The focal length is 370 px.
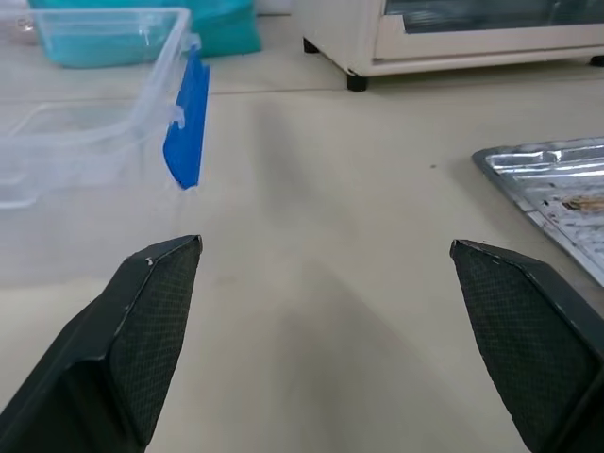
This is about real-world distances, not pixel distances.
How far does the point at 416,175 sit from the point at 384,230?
0.060m

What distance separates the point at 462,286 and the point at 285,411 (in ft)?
0.215

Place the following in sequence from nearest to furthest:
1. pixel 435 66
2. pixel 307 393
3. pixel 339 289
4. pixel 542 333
pixel 542 333 → pixel 307 393 → pixel 339 289 → pixel 435 66

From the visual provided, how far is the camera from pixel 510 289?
0.249 feet

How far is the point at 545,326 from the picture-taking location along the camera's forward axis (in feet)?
0.215

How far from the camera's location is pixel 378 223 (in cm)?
18.9

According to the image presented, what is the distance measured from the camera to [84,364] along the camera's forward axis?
0.055 m

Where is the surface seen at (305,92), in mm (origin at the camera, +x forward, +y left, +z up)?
(327, -4, 120)

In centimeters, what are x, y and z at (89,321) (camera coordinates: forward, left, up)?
(6.1, 3.5, -1.5)

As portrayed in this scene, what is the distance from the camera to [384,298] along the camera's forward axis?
0.151m

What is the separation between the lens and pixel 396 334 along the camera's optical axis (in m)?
0.137

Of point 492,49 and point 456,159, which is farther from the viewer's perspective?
point 492,49

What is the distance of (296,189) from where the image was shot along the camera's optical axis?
21.1cm

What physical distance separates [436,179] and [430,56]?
0.473 ft

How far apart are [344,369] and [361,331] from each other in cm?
1.7

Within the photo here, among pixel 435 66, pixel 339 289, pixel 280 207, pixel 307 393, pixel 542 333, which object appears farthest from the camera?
pixel 435 66

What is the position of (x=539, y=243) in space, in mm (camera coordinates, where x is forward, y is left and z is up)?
(178, -116, -7)

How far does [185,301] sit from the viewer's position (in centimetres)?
8.9

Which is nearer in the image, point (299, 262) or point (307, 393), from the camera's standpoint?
point (307, 393)

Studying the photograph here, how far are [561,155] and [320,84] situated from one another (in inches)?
8.03

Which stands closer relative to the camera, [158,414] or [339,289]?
[158,414]

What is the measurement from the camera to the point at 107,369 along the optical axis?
0.056 m
